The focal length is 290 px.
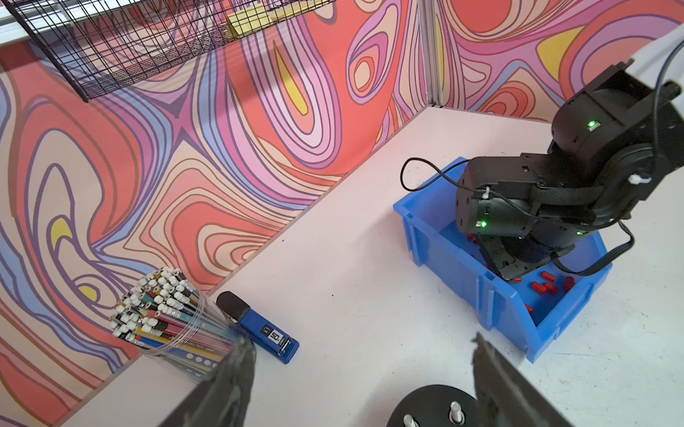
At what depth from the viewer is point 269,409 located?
16.32 inches

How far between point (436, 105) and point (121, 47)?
2.702 feet

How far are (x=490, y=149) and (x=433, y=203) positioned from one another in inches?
11.35

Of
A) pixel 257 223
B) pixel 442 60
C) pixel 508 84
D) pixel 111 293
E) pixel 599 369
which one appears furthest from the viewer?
pixel 442 60

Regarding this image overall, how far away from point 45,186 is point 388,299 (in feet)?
1.690

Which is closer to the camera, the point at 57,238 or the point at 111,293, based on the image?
the point at 57,238

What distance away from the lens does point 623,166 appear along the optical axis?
0.656 feet

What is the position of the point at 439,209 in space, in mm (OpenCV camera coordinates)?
(169, -8, 487)

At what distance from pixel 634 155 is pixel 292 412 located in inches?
17.72

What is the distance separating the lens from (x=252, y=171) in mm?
612

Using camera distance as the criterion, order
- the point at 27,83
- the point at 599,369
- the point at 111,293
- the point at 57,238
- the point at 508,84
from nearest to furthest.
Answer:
the point at 599,369
the point at 27,83
the point at 57,238
the point at 111,293
the point at 508,84

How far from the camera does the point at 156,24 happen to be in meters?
0.437

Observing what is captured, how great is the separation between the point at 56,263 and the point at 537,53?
39.45 inches

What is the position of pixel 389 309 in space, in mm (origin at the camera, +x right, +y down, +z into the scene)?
(76, 140, 457)

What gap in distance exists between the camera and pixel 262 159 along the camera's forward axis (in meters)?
0.619

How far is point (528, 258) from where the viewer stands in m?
0.328

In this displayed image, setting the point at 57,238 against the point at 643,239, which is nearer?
the point at 643,239

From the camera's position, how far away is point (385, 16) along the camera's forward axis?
2.289ft

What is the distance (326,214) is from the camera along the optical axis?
663 millimetres

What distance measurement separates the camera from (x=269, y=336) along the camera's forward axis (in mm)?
444

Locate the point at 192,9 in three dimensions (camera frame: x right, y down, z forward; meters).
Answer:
(-0.237, -0.306, 0.454)

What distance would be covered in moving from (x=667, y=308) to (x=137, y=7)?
2.642 ft

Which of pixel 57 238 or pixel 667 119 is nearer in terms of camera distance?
pixel 667 119
